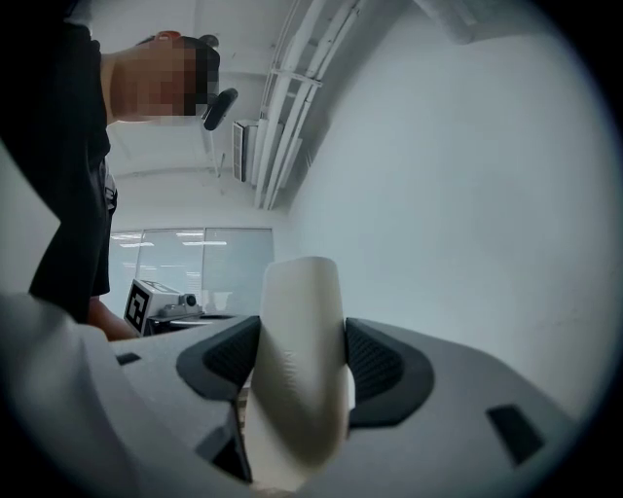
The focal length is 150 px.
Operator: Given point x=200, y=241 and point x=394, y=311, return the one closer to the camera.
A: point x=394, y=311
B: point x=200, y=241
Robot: A: point x=394, y=311
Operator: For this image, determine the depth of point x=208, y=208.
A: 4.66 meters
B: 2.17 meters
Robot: B: 2.17 meters
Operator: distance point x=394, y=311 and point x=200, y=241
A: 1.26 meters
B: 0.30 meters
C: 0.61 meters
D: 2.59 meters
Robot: D: 2.59 meters
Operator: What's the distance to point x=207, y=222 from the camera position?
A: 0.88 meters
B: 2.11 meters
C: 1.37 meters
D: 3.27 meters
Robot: B: 2.11 meters
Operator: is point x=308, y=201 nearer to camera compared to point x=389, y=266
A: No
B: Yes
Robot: A: No
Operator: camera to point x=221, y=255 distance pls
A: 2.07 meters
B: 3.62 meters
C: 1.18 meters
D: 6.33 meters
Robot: A: 2.07 meters
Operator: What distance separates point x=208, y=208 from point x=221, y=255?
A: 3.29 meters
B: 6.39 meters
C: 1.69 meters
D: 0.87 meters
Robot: D: 0.87 meters
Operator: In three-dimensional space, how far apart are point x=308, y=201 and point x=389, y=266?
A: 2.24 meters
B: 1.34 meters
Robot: B: 1.34 meters
